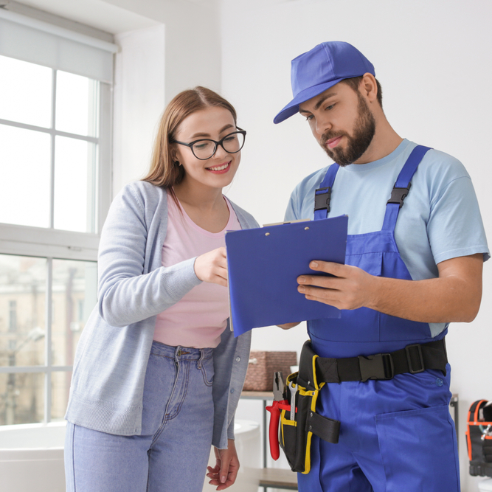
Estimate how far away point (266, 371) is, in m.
3.295
